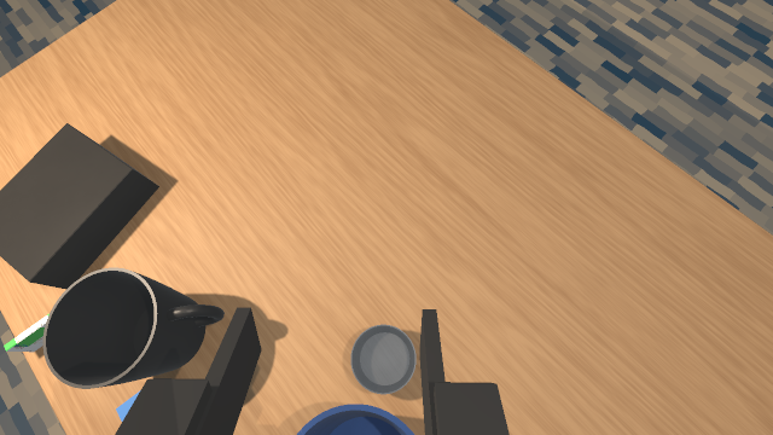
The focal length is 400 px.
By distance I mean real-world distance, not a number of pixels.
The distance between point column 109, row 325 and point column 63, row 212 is 12.9 cm.
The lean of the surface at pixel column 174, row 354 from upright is 6 deg.
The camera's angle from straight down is 20 deg.
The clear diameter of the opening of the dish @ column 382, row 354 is 5.7 cm.
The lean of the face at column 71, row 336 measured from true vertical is 4 deg.
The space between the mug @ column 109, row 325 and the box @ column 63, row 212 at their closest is 8.0 cm.
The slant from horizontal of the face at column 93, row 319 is 85 deg.
